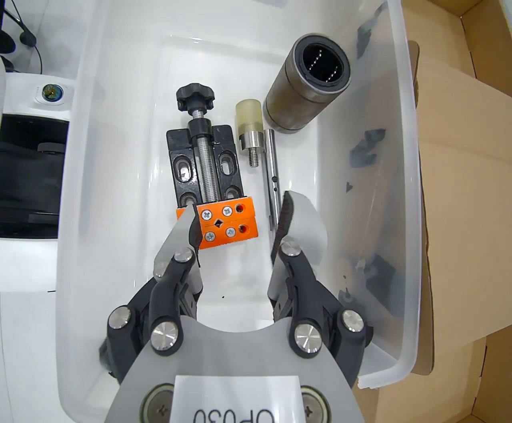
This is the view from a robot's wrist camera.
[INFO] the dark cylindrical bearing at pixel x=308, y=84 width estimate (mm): 48
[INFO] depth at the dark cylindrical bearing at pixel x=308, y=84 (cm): 13
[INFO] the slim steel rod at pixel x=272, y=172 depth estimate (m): 0.19
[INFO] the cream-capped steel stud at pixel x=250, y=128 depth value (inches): 7
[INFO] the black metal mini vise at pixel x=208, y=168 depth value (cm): 16
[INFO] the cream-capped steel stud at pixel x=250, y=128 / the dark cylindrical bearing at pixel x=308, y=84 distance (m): 0.06
